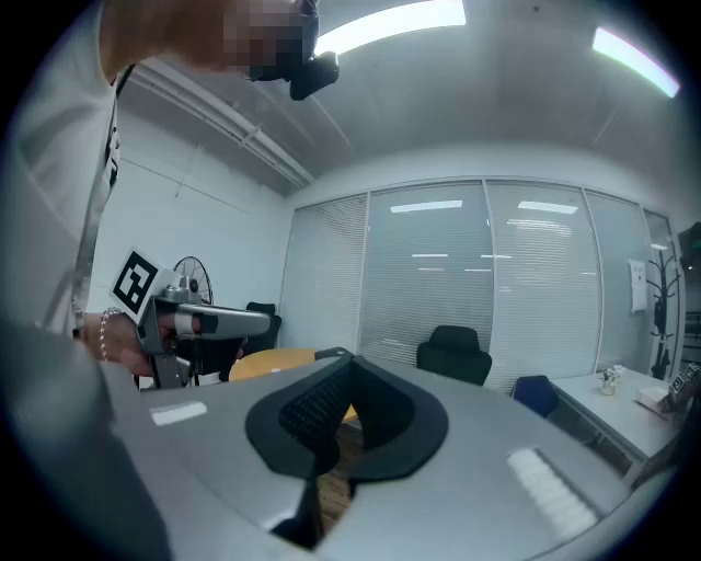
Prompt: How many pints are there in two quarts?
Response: Four pints

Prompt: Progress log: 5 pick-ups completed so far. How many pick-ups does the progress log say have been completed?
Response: The log says 5 pick-ups have been completed.

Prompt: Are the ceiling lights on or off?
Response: On

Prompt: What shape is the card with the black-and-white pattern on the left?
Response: Square

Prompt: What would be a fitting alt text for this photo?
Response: A fisheye view of an office room with glass partitions, chairs and a person holding a gripper device with a square marker.

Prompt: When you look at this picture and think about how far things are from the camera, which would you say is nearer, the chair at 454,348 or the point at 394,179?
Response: It looks like the chair at 454,348 is nearer.

